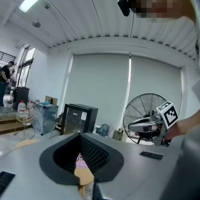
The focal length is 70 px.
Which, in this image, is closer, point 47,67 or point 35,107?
point 35,107

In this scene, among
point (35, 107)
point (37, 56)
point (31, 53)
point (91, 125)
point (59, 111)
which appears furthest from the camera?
point (31, 53)

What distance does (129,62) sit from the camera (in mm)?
1750

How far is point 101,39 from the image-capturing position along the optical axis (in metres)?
1.56

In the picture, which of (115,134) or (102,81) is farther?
(102,81)

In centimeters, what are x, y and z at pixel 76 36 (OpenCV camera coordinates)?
(-56.2, -186.6, 150.4)

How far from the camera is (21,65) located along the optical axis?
8.870 feet

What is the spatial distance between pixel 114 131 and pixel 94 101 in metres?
0.88

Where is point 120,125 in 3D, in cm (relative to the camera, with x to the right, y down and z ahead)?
(54.7, 63.9, 173.3)

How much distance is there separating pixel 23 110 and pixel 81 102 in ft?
5.89

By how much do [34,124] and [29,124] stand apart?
0.22 metres

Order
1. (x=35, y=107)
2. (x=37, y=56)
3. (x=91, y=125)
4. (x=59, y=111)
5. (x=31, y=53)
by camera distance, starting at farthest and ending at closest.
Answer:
1. (x=31, y=53)
2. (x=37, y=56)
3. (x=59, y=111)
4. (x=35, y=107)
5. (x=91, y=125)

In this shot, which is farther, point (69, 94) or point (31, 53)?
point (31, 53)

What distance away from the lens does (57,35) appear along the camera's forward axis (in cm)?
134.9

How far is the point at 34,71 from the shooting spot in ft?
6.78

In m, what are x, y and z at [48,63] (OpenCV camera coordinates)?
(-1.881, -1.411, 1.933)

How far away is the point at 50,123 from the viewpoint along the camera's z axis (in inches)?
59.76

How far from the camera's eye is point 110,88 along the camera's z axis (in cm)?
181.0

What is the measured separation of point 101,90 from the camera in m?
1.84

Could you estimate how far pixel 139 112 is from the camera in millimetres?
1051

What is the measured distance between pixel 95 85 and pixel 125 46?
1346 mm

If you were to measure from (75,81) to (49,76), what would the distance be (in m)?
1.05

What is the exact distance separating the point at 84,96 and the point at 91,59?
45.14 inches
